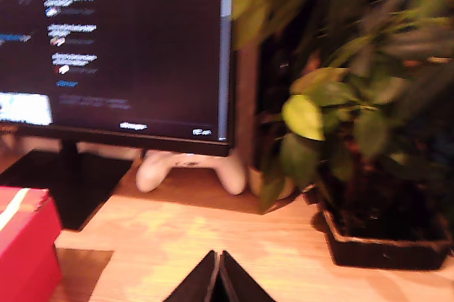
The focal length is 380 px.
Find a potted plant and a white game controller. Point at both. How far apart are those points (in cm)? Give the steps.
Potted plant: at (380, 120), depth: about 34.1 cm
White game controller: at (157, 164), depth: about 56.6 cm
Offset across the image: about 23.1 cm
Depth offset = 56.6 - 34.1 = 22.5 cm
Straight-line distance = sqrt(offset across the image^2 + depth offset^2) = sqrt(23.1^2 + 22.5^2) = 32.2 cm
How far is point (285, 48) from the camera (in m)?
0.476
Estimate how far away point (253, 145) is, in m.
0.543
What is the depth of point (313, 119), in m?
0.377
